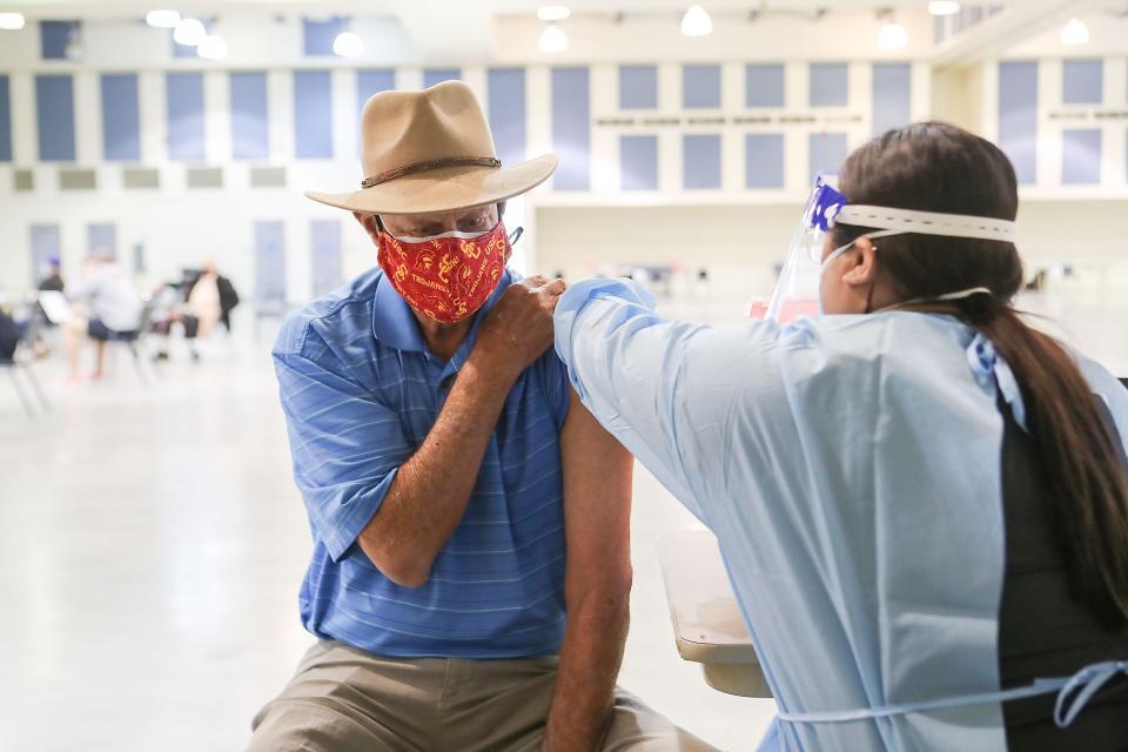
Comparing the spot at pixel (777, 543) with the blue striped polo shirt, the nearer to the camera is the spot at pixel (777, 543).
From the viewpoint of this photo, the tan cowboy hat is 2.20 m away.
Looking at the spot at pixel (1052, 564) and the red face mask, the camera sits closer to the spot at pixel (1052, 564).
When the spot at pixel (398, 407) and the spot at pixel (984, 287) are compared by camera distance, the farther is the spot at pixel (398, 407).
